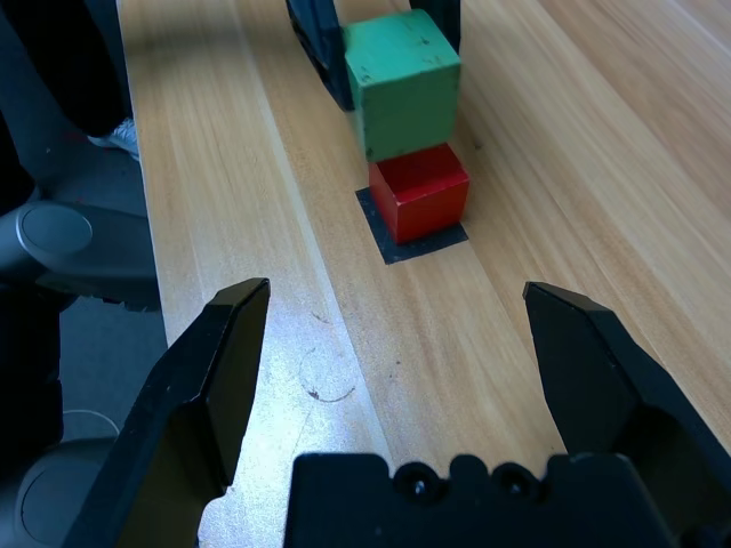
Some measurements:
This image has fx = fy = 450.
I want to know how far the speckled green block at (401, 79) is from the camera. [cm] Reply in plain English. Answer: From the lens, the speckled green block at (401, 79) is about 17.2 centimeters away.
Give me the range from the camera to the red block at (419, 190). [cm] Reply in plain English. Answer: The red block at (419, 190) is at a depth of 22.8 centimeters.
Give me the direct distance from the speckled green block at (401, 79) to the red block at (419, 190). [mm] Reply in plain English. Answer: Taking depth into account, the speckled green block at (401, 79) and the red block at (419, 190) are 66 millimeters apart.
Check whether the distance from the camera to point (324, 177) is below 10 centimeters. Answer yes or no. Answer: No
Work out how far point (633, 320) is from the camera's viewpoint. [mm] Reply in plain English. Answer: Seen from the camera, point (633, 320) lies at a depth of 223 millimeters.
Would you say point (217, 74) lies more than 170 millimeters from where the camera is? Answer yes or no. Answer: Yes
